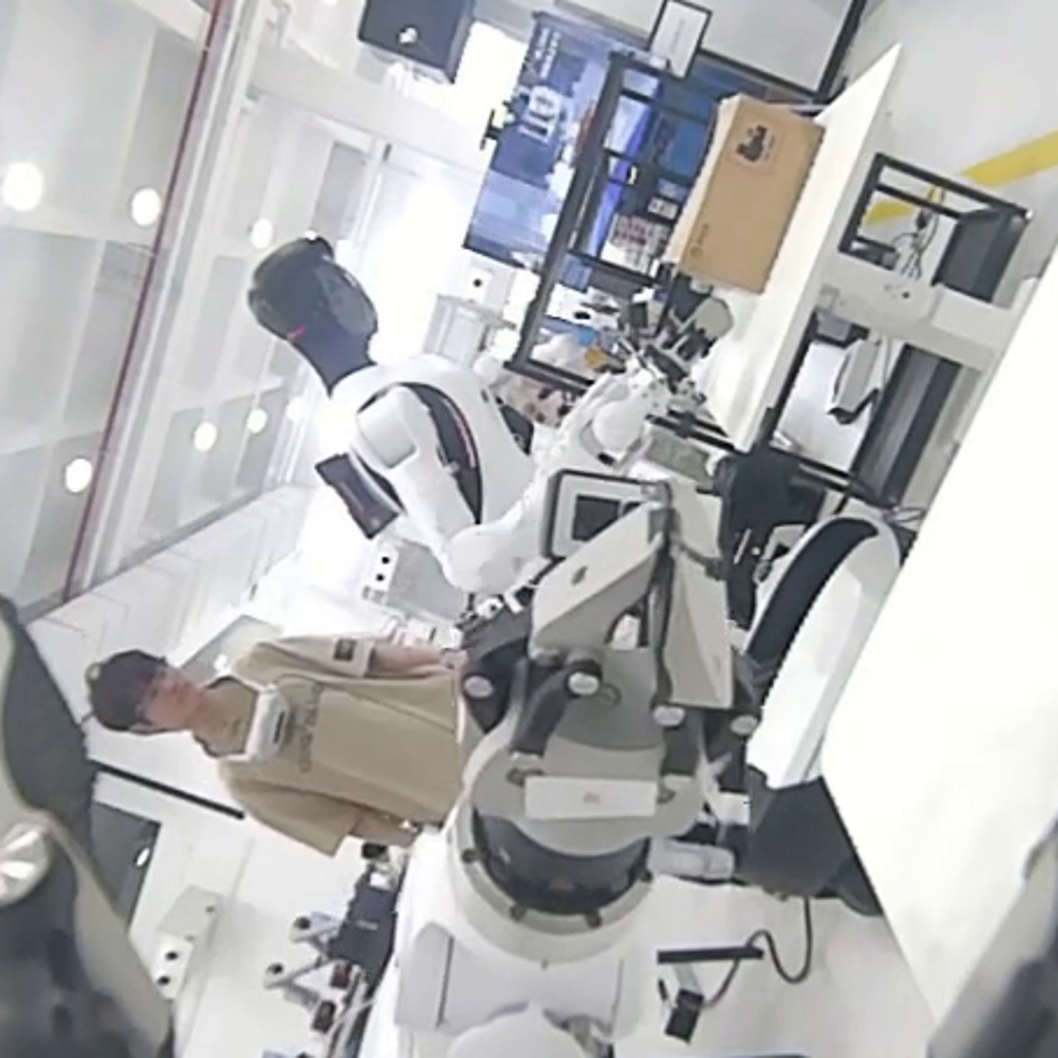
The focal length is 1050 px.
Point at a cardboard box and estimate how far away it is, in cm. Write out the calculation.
Position in the image: (758, 161)
Endpoints: (712, 282), (776, 106)
Apparent span = sqrt((776 - 712)^2 + (282 - 106)^2) = 187 px
Physical span: about 32.8 cm
Depth = focal length * physical span / apparent span = 1050 * 32.8 / 187 = 184.2 cm
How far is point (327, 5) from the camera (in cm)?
502.5
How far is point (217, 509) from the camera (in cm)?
579.2
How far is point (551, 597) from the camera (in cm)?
27.1
